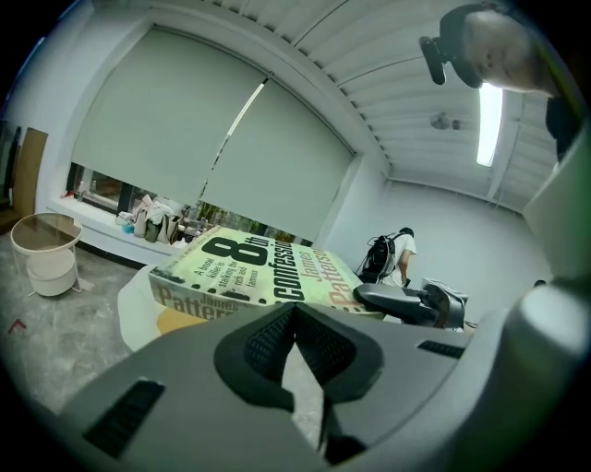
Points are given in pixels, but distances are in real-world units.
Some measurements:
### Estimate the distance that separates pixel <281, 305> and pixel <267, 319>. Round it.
2 centimetres

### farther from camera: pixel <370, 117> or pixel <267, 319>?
pixel <370, 117>

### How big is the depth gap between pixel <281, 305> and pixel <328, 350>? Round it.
3 centimetres

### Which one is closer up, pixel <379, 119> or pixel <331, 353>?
pixel <331, 353>

